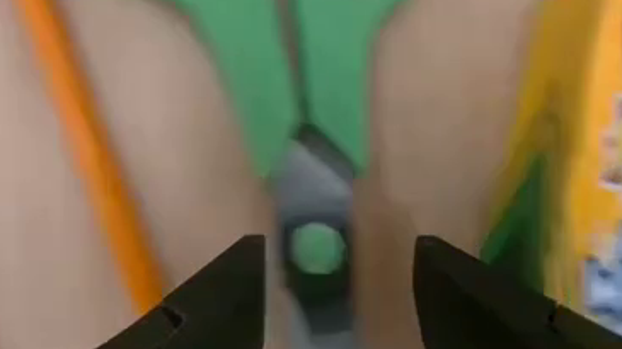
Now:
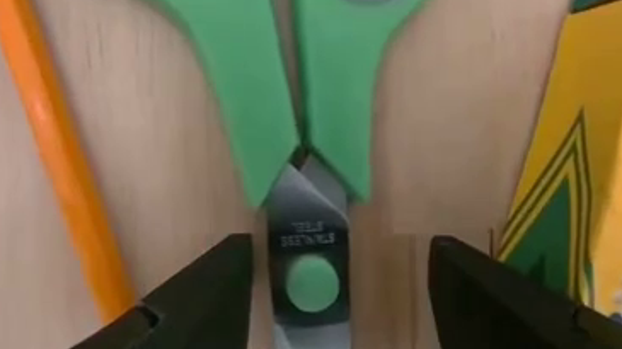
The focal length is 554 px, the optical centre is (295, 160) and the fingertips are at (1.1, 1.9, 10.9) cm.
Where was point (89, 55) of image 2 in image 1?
[113, 55]
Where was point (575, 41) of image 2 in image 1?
[545, 18]
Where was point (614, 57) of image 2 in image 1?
[578, 27]
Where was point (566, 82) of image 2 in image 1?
[540, 55]
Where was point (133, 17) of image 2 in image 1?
[150, 15]
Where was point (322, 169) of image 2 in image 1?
[325, 145]
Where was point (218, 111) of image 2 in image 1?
[230, 100]
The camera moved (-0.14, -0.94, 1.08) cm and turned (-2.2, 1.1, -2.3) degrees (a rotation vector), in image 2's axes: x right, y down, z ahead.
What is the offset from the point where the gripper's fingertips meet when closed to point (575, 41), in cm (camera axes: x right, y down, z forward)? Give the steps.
In image 1: (545, 18)
Lens distortion: small
Without the rotation = (545, 18) rotated by (2.2, -1.1, 2.3) degrees = (541, 6)
Shift in y = 6 - 41 = -35 px
Pixels from centre = 6 - 160 = -154 px
Depth = (focal length * move down - pixels from centre * move ahead) / shift = (554 * (-0.94) - (-154) * 1.08) / (-35) = (-520.76 - (-166.32)) / (-35) = -354.44 / (-35) = 10.1 cm
Right of the camera = (x - centre x) * depth / focal length = (575 - 295) * 10.1 / 554 = 5.1 cm
Down from the camera = (y - centre y) * depth / focal length = (41 - 160) * 10.1 / 554 = -2.2 cm
Offset = (right, down, depth) - fingertips = (5.1, -2.2, 10.1) - (1.1, 1.9, 10.9) = (4.0, -4.1, -0.8) cm
If I closed now, would that point be between the fingertips? no
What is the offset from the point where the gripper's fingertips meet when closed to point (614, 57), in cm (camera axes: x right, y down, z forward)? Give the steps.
In image 1: (578, 27)
Lens distortion: small
Without the rotation = (578, 27) rotated by (2.2, -1.1, 2.3) degrees = (573, 17)
Shift in x = 573 - 614 = -41 px
Pixels from centre = 573 - 295 = 278 px
Depth = (focal length * move right - pixels from centre * move ahead) / shift = (554 * (-0.14) - 278 * 1.08) / (-41) = (-77.56 - 300.24) / (-41) = -377.8 / (-41) = 9.2 cm
Right of the camera = (x - centre x) * depth / focal length = (614 - 295) * 9.2 / 554 = 5.3 cm
Down from the camera = (y - centre y) * depth / focal length = (57 - 160) * 9.2 / 554 = -1.7 cm
Offset = (right, down, depth) - fingertips = (5.3, -1.7, 9.2) - (1.1, 1.9, 10.9) = (4.2, -3.6, -1.7) cm
If I closed now, would that point be between the fingertips? no
